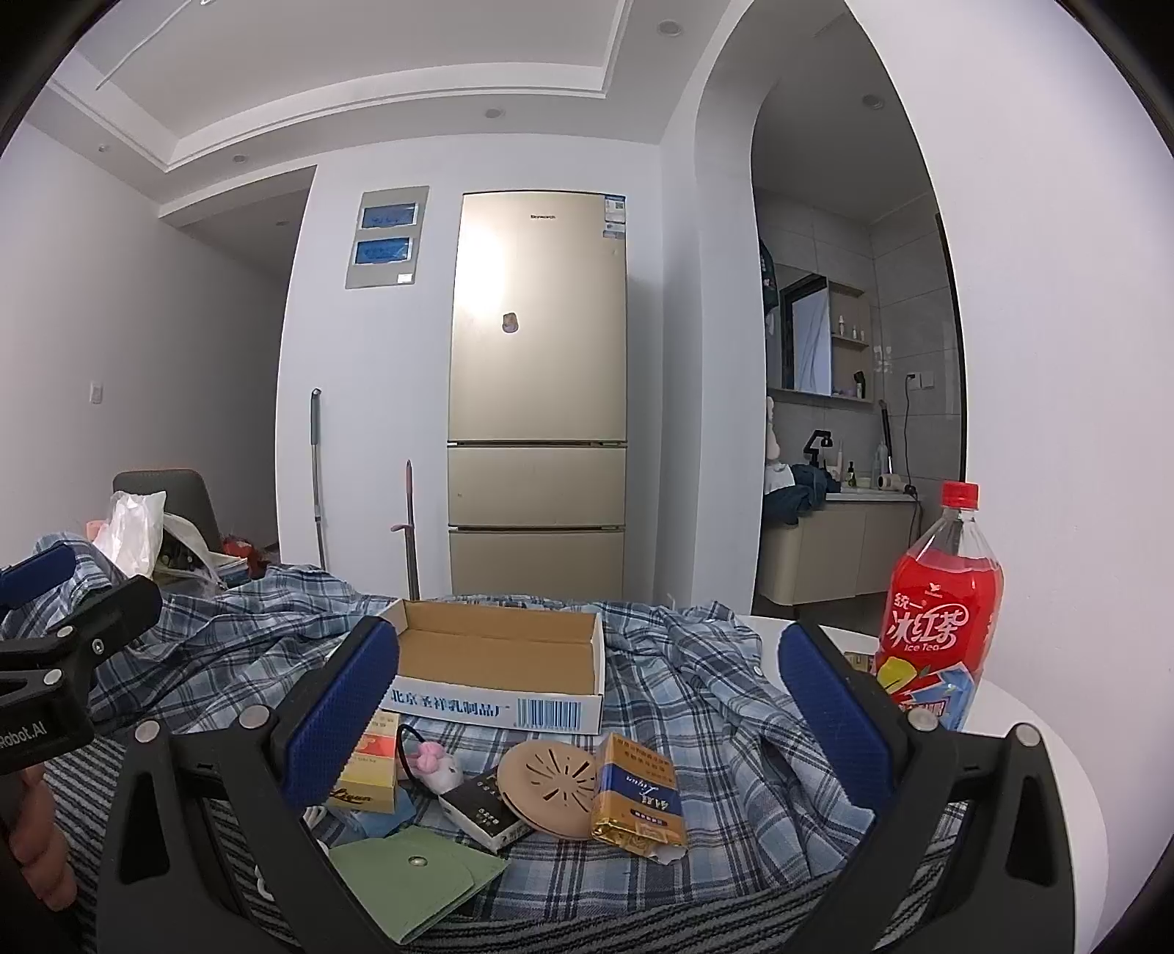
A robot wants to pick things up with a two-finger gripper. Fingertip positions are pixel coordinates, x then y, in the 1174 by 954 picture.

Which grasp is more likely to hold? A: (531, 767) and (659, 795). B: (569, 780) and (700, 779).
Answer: B

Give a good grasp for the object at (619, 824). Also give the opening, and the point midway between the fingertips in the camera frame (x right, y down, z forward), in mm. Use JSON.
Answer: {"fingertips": [[579, 776], [710, 798]], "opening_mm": 88, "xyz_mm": [38, 194, 244]}

